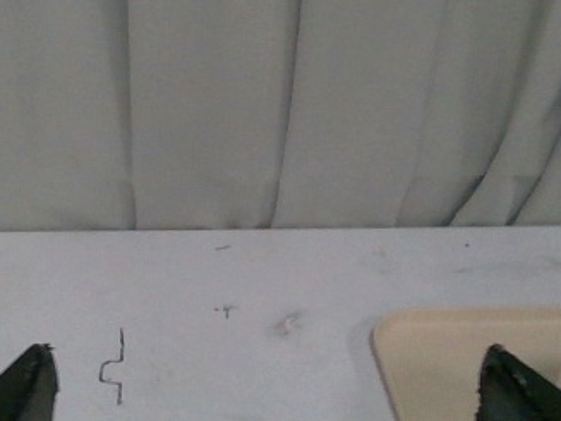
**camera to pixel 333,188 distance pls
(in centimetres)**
57.9 cm.

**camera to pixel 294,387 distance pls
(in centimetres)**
44.9 cm.

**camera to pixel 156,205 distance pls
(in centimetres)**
56.6 cm.

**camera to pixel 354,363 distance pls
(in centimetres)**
47.3 cm.

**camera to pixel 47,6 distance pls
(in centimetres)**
44.7 cm.

